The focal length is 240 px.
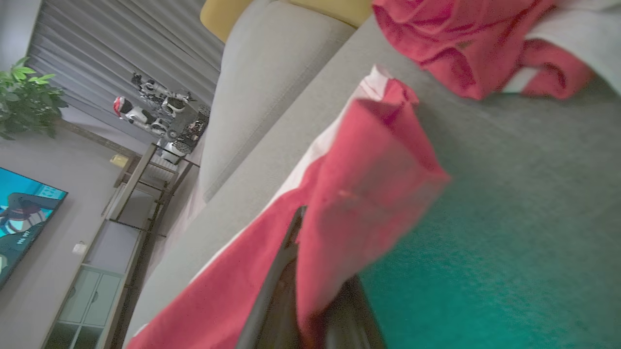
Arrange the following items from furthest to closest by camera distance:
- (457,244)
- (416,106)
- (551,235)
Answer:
(416,106)
(457,244)
(551,235)

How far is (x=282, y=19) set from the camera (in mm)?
739

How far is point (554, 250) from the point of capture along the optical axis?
3.29 inches

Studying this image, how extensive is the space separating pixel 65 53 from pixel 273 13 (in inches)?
138.17

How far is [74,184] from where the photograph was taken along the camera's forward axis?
243.4cm

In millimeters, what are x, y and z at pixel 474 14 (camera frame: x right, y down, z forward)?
(71, -79, 101)

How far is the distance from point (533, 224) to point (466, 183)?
3.1 cm

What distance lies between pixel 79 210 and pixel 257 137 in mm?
2842

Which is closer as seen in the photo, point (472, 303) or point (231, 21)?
point (472, 303)

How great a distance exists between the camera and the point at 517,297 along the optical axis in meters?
0.086

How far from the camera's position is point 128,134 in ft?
11.436

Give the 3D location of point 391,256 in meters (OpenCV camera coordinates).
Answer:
(0.042, 0.033, 0.126)

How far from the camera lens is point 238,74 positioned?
2.504 ft

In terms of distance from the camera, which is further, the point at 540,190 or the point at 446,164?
the point at 446,164

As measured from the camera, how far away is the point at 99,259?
192.7cm

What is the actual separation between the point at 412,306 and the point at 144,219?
294.2cm

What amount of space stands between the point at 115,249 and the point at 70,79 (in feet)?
8.329

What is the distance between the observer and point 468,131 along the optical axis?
0.121 m

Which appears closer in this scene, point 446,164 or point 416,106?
point 446,164

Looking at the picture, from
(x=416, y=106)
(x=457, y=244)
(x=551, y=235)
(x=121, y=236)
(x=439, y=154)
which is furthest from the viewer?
(x=121, y=236)

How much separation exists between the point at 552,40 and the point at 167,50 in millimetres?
3904

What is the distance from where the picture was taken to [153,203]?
103.97 inches

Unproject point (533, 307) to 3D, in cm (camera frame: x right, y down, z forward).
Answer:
(7.9, 4.0, 8.2)
